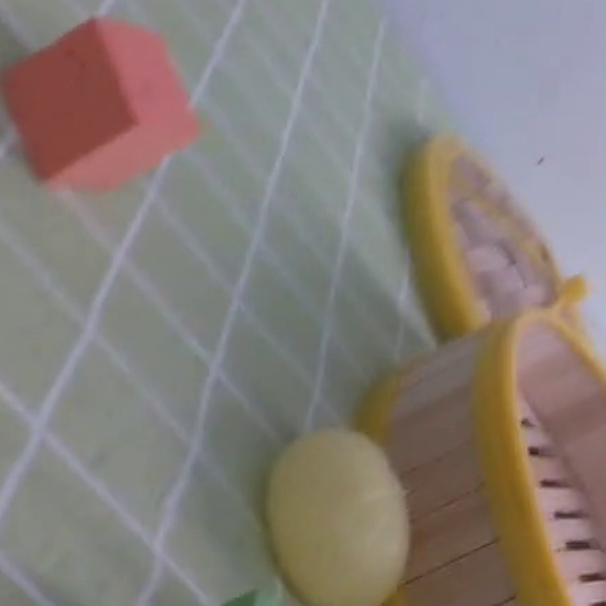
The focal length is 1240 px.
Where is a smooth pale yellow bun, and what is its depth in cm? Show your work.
Pixel: (334, 496)
Opposite edges: (269, 536), (406, 510)
Span in pixels = √((406 − 269)² + (536 − 510)²) = 139 px
Real span ≈ 4.2 cm
Distance from the camera = focal length × real span ÷ span in pixels = 1240 × 4.2 ÷ 139 = 37.5 cm
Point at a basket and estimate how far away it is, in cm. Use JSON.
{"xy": [555, 572], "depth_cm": 39.2}
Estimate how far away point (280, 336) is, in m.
0.448
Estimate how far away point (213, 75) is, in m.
0.498
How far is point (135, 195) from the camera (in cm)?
40.0
